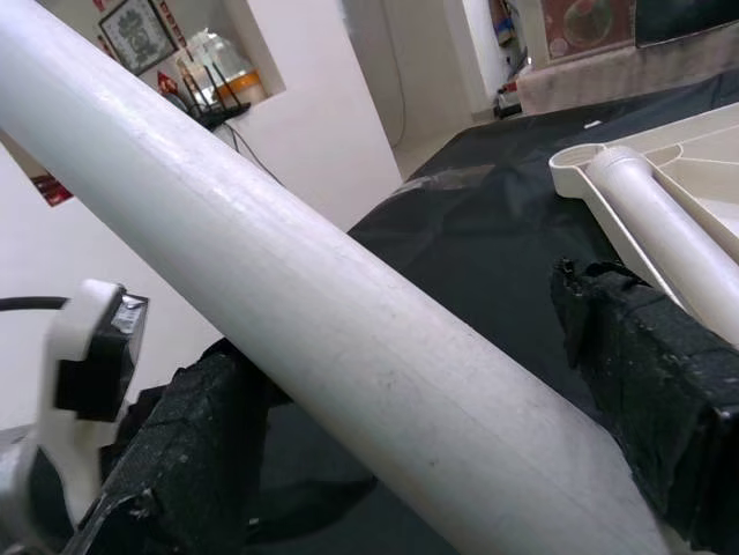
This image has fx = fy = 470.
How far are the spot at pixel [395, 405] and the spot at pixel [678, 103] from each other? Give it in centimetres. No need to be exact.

62 cm

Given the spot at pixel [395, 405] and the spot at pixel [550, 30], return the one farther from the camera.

the spot at pixel [550, 30]

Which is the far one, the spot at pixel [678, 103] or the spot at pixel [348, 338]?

the spot at pixel [678, 103]

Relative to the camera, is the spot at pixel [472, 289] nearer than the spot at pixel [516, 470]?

no

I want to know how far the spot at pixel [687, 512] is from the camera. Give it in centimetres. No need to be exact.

6 cm

